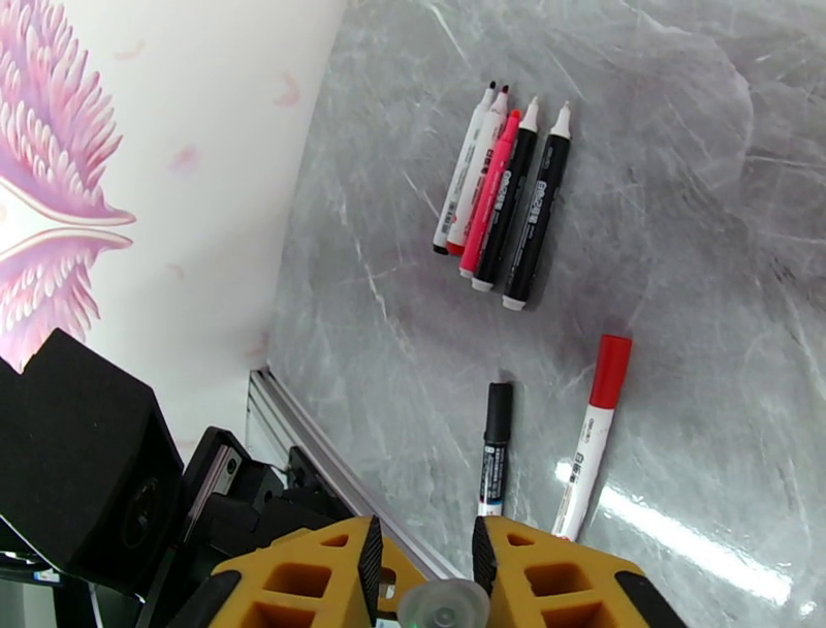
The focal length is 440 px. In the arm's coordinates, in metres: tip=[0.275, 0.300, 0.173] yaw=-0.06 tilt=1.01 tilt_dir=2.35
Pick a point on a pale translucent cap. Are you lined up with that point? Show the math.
Pale translucent cap: pixel (440, 602)
Where the gripper would land if lowered straight down: (670, 434)
Offset right in the picture: about 0.019 m (measured in the arm's xy plane; from this camera angle, the point appears left of the landing spot)
Offset up in the picture: about -0.005 m
Picture right, in the arm's axes = (cos(yaw), sin(yaw)) = (cos(-0.06), sin(-0.06)) = (0.998, -0.060)
Picture up, in the arm's axes = (-sin(yaw), cos(yaw)) = (0.060, 0.998)
Move = offset right * picture right + offset up * picture up = 0.019 * (0.998, -0.060) + (-0.005) * (0.060, 0.998) = (0.019, -0.006) m
Goal = tip + move = (0.275, 0.300) + (0.019, -0.006) = (0.294, 0.294) m
Length of the move = sqrt(0.019^2 + (-0.006)^2) = 0.01992 m
Lined up (within 0.02 m)? 0.01992 < 0.02, so yes
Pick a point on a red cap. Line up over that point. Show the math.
Red cap: pixel (614, 349)
Where the gripper would land if lowered straight down: (670, 434)
Offset right in the picture: about -0.028 m
Offset up in the picture: about 0.045 m
Picture right, in the arm's axes = (cos(yaw), sin(yaw)) = (cos(-0.06), sin(-0.06)) = (0.998, -0.060)
Picture up, in the arm's axes = (-sin(yaw), cos(yaw)) = (0.060, 0.998)
Move = offset right * picture right + offset up * picture up = -0.028 * (0.998, -0.060) + 0.045 * (0.060, 0.998) = (-0.025, 0.047) m
Goal = tip + move = (0.275, 0.300) + (-0.025, 0.047) = (0.250, 0.347) m
Length of the move = sqrt((-0.025)^2 + 0.047^2) = 0.053 m
Lined up before the move (within 0.02 m)? 0.053 >= 0.02, so no
